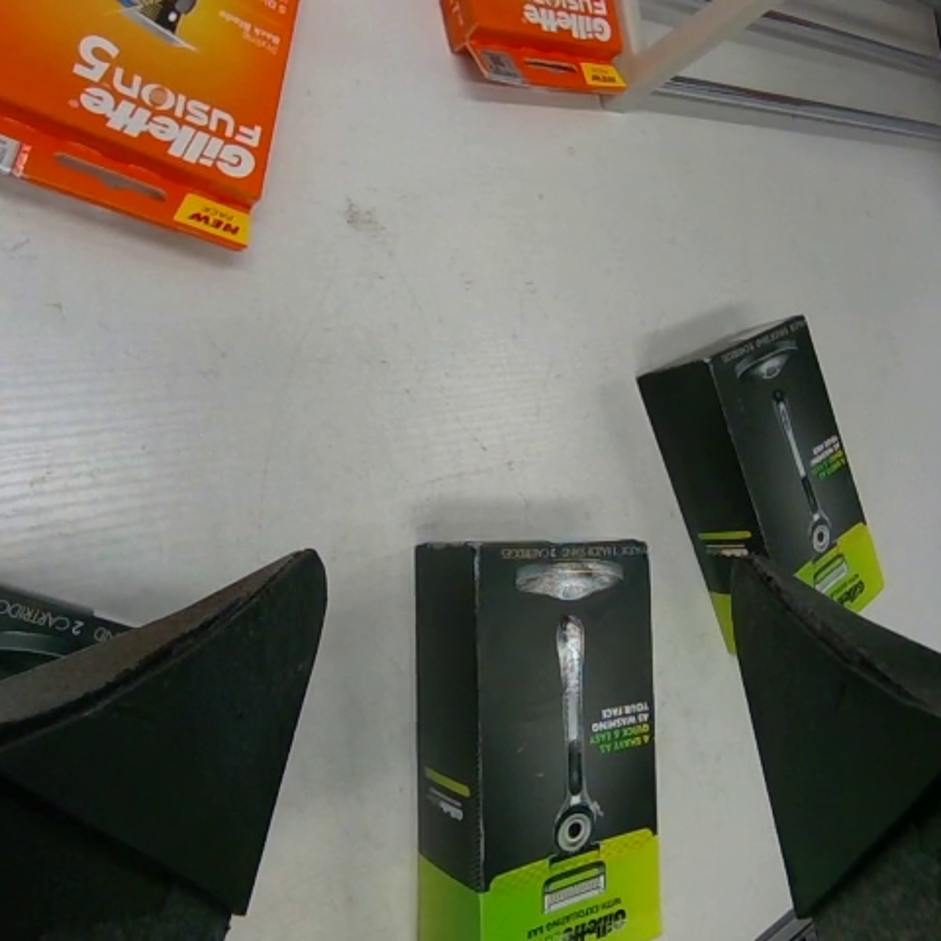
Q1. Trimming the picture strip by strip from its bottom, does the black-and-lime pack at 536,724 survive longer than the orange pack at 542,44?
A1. no

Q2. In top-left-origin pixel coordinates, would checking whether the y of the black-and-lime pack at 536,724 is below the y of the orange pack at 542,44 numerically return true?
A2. no

